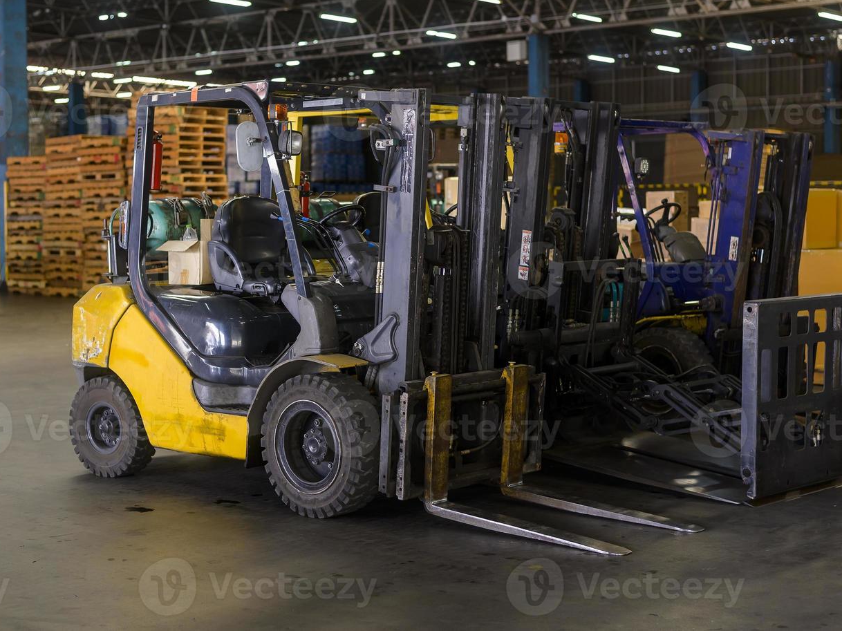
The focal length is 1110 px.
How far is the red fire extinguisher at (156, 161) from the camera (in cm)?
593.0
